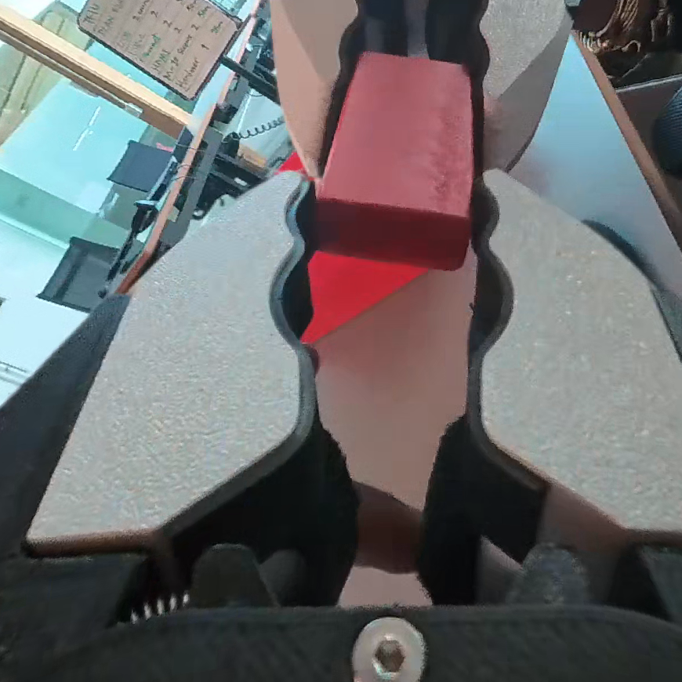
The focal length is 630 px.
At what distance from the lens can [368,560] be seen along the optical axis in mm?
417

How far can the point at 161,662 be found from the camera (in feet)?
0.185

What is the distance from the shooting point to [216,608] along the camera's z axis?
62 mm

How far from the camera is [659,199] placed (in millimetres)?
348

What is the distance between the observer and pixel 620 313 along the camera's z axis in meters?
0.086

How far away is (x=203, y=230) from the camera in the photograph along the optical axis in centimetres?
10.7

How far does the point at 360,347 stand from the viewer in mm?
592

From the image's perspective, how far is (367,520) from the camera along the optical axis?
41.4cm

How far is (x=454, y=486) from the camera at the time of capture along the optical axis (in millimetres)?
374
